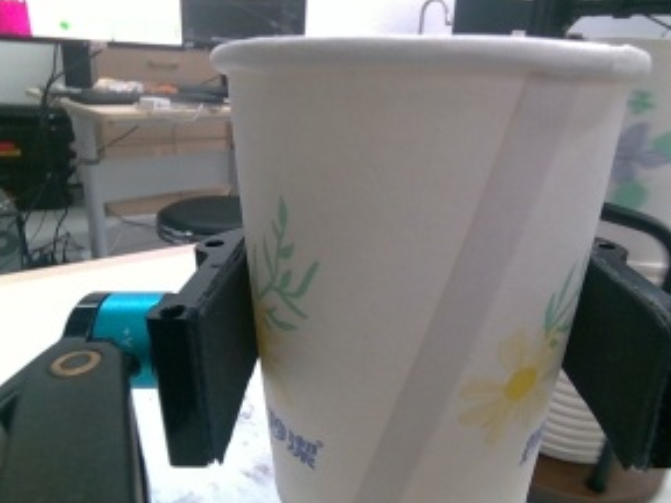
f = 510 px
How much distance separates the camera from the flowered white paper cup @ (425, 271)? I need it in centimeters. 6.8 cm.
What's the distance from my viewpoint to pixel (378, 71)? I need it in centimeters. 5.9 cm.
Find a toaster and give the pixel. I can't spot any toaster.
